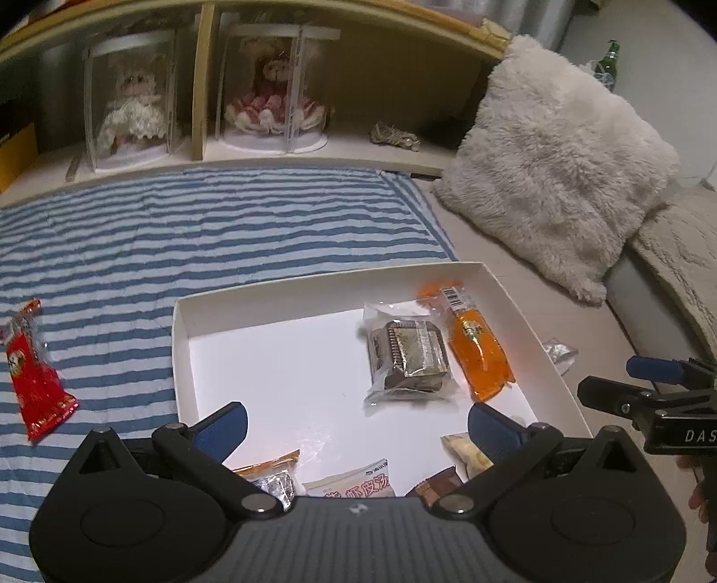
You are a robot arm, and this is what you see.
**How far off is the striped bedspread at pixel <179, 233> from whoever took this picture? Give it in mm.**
~331 millimeters

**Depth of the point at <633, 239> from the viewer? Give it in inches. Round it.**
~17 inches

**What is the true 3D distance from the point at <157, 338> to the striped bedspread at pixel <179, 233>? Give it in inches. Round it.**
~5 inches

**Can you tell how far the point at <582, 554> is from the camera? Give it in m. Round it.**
~0.04 meters

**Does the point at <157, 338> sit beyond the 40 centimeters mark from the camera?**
no

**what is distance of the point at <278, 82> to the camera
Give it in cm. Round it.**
~44 centimeters

